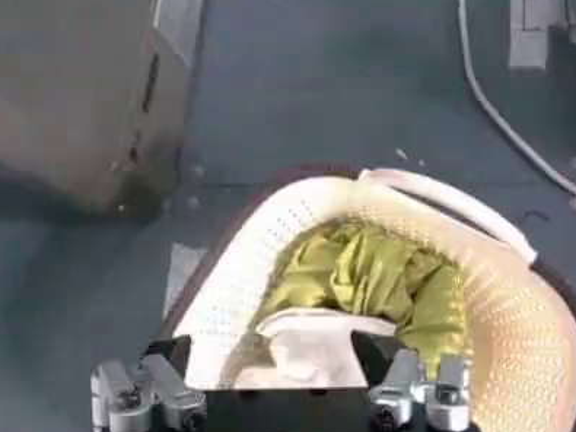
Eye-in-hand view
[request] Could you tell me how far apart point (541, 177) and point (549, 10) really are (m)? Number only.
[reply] 0.199
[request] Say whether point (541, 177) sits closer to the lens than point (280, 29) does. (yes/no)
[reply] yes
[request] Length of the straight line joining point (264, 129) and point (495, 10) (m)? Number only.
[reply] 0.309
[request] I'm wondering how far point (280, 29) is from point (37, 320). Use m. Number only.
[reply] 0.523
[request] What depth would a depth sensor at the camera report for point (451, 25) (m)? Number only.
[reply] 0.605
